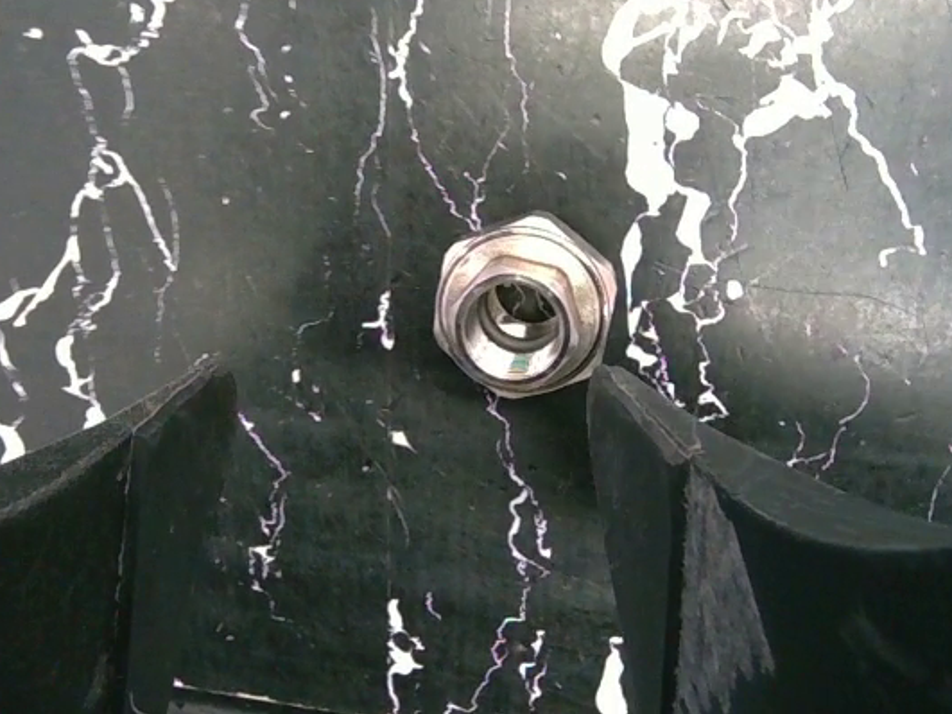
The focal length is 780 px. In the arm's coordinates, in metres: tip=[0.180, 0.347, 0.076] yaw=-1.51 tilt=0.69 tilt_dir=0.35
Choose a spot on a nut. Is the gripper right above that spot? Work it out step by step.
Nut: pixel (527, 280)
Spot straight below the gripper: (453, 329)
Offset right in the picture ≈ 0.018 m
Offset up in the picture ≈ 0.013 m
Picture right, in the arm's axes = (cos(yaw), sin(yaw)) = (cos(-1.51), sin(-1.51)) = (0.061, -0.998)
Picture up, in the arm's axes = (-sin(yaw), cos(yaw)) = (0.998, 0.061)
Move = offset right · picture right + offset up · picture up = 0.018 · (0.061, -0.998) + 0.013 · (0.998, 0.061) = (0.014, -0.017) m
New position = tip + move = (0.180, 0.347) + (0.014, -0.017) = (0.194, 0.330) m
Length of the move = √(0.014² + (-0.017)²) = 0.022 m
Lined up (within 0.02 m)? 0.022 ≥ 0.02, so no
